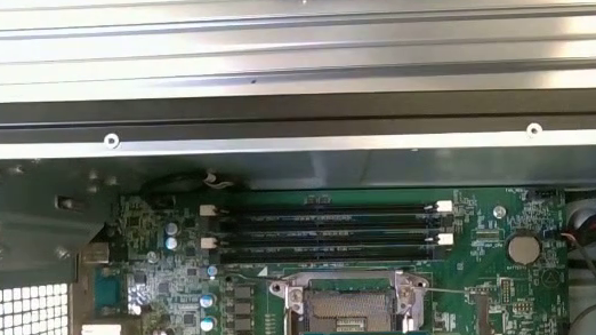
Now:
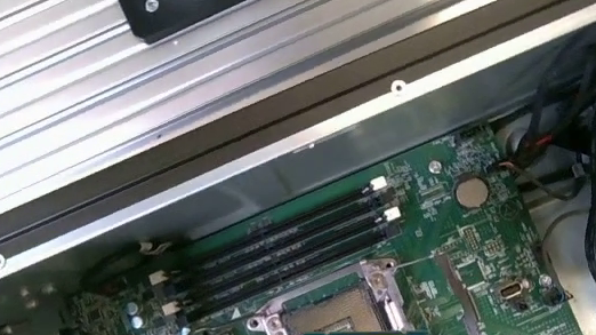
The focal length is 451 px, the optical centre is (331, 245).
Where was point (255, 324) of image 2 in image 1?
[277, 288]
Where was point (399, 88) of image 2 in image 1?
[533, 131]
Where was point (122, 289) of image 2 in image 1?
[169, 208]
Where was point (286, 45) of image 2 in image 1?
[404, 44]
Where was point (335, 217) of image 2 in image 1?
[389, 221]
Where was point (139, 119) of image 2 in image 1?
[243, 59]
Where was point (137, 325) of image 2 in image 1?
[170, 246]
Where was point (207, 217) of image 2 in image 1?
[276, 174]
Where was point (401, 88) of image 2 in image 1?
[536, 132]
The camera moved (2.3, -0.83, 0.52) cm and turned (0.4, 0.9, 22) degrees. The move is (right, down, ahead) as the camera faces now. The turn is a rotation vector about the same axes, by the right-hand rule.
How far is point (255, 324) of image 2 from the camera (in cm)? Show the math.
In image 1: (277, 288)
Lens distortion: small
Without the rotation = (277, 288) rotated by (-0.4, -0.9, -22) degrees = (291, 310)
Shift in x = 291 - 255 = 36 px
Pixels from centre = 291 - 331 = -40 px
Depth = (focal length * move right - pixels from centre * move ahead) / shift = (451 * 2.3 - (-40) * 0.52) / 36 = (1037.3 - (-20.8)) / 36 = 1058.1 / 36 = 29.4 cm
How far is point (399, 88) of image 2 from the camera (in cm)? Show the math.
In image 1: (533, 131)
Lens distortion: small
Without the rotation = (533, 131) rotated by (-0.4, -0.9, -22) degrees = (468, 70)
Shift in x = 468 - 399 = 69 px
Pixels from centre = 468 - 331 = 137 px
Depth = (focal length * move right - pixels from centre * move ahead) / shift = (451 * 2.3 - 137 * 0.52) / 69 = (1037.3 - 71.24) / 69 = 966.06 / 69 = 14.0 cm
